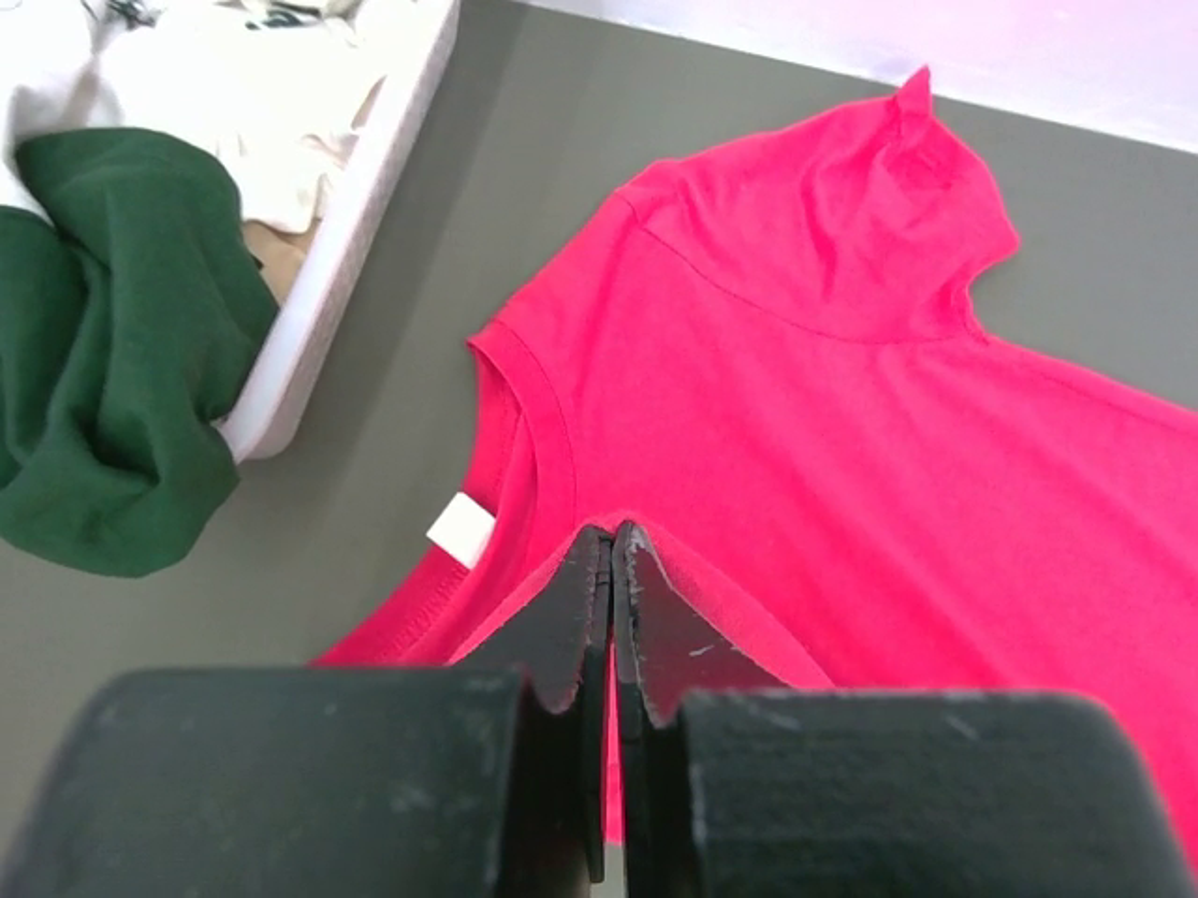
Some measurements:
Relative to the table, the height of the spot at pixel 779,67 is zero centimetres.
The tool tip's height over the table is twenty centimetres.
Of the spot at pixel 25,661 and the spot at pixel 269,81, the spot at pixel 269,81 is higher.
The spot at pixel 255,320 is nine centimetres above the table.
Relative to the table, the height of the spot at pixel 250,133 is eight centimetres.
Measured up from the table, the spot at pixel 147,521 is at twelve centimetres.
